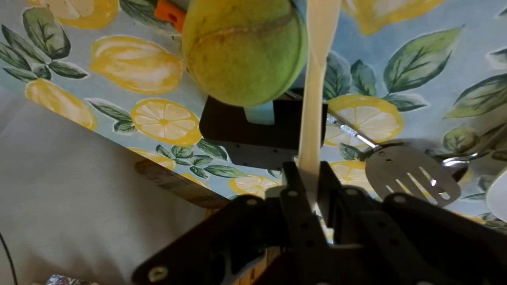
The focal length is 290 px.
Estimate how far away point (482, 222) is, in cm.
38.6
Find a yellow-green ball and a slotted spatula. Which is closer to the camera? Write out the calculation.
Yellow-green ball: pixel (245, 51), depth ≈ 13.1 cm
Slotted spatula: pixel (412, 174), depth ≈ 27.8 cm
Comparison: 13.1 < 27.8
Answer: yellow-green ball
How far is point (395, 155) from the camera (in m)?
0.27
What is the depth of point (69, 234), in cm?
112.5
